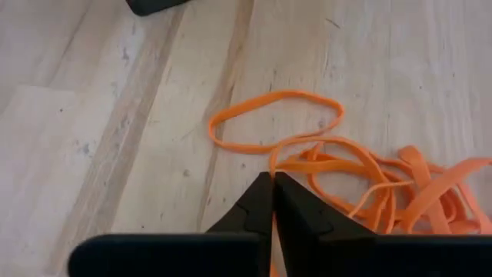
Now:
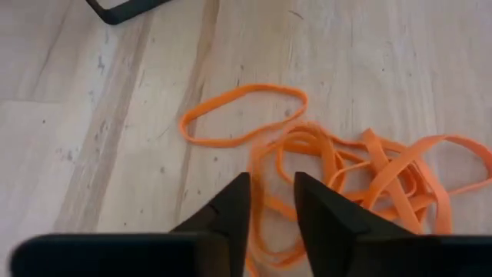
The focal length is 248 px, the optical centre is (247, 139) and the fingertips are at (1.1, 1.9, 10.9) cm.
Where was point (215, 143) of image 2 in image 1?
[244, 149]
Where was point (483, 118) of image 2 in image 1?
out of view
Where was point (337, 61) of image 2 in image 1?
[374, 74]
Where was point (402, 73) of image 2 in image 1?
[440, 92]
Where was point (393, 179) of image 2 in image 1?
[433, 202]
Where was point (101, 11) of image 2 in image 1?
[131, 1]
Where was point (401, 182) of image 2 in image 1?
[442, 206]
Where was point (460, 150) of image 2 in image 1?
out of view
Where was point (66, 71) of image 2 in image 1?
[89, 59]
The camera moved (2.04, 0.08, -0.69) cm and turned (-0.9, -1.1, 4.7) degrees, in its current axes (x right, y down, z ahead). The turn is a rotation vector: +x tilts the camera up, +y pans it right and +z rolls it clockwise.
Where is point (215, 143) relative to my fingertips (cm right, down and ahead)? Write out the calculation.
Same point in image 1: (244, 149)
Lens distortion: small
Without the rotation = (244, 149) rotated by (0.9, 1.1, -4.7) degrees = (249, 145)
Disparity in x = 249 - 215 = 34 px
Pixels from centre = 249 - 247 = 2 px
Depth = (focal length * move right - pixels from centre * move ahead) / disparity = (248 * 2.04 - 2 * (-0.69)) / 34 = (505.92 - (-1.38)) / 34 = 507.3 / 34 = 14.9 cm
Right of the camera = (x - centre x) * depth / focal length = (215 - 247) * 14.9 / 248 = -1.9 cm
Down from the camera = (y - centre y) * depth / focal length = (143 - 139) * 14.9 / 248 = 0.2 cm
Offset = (right, down, depth) - fingertips = (-1.9, 0.2, 14.9) - (1.1, 1.9, 10.9) = (-3.0, -1.7, 4.0) cm
Between the fingers? no
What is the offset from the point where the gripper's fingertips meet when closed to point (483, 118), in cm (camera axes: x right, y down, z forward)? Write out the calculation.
Same point in image 1: out of view, so can't triangulate
Depth by eye ~ 13.8 cm
Right of the camera ~ 13.3 cm
Down from the camera ~ -1.2 cm
Offset = (right, down, depth) - fingertips = (13.3, -1.2, 13.8) - (1.1, 1.9, 10.9) = (12.2, -3.1, 2.9) cm
Between the fingers? no
